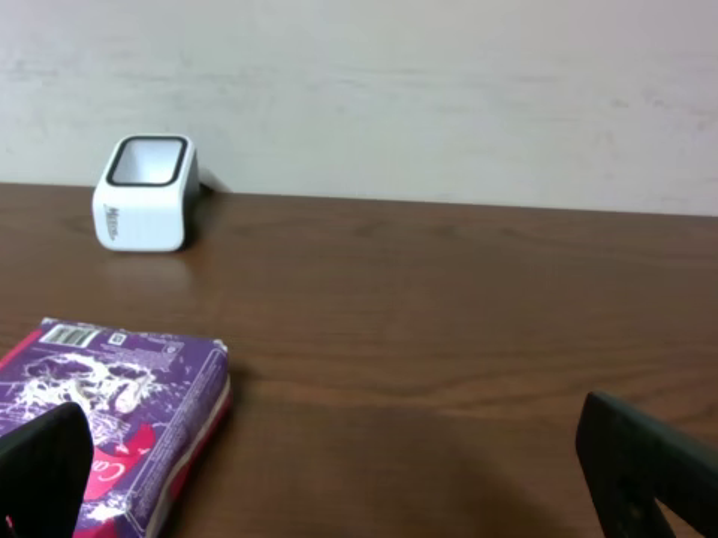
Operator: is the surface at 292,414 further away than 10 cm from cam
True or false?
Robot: True
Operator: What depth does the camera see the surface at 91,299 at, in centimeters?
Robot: 40.2 cm
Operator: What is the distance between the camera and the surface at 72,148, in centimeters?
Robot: 58.5 cm
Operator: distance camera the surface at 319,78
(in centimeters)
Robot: 54.0 cm
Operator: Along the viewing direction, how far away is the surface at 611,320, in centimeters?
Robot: 41.2 cm
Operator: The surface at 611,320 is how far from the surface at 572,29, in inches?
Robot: 12.1 in
